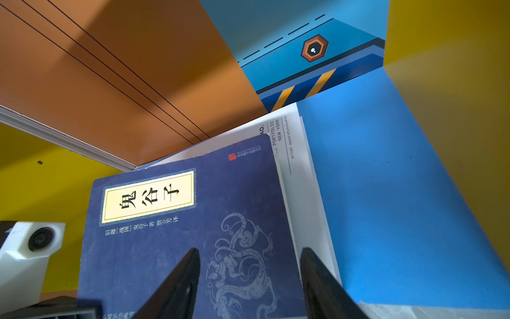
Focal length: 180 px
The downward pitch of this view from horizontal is 51 deg.
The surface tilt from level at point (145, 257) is 23 deg.
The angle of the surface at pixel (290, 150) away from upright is 88 deg.
